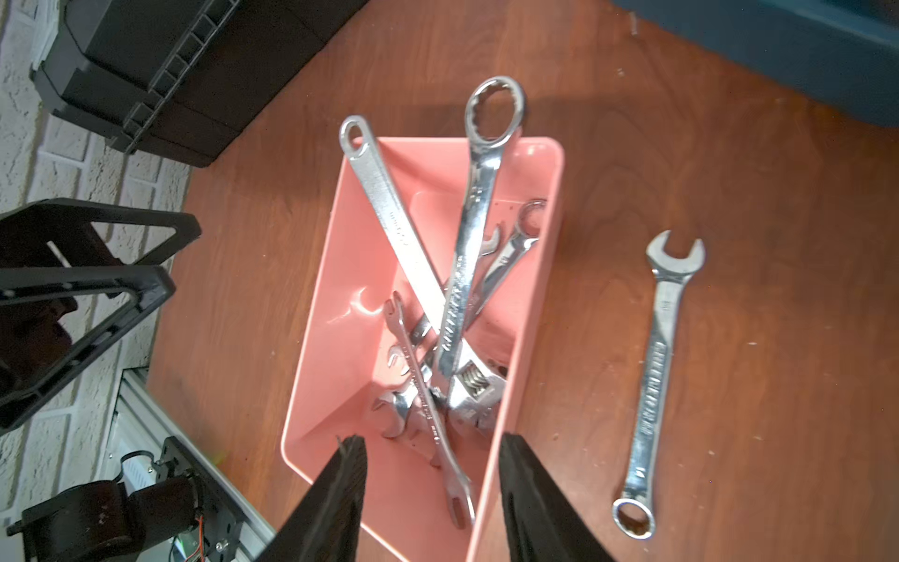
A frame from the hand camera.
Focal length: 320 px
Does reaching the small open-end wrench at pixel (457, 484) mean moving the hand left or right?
right
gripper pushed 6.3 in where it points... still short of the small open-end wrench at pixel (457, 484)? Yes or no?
no
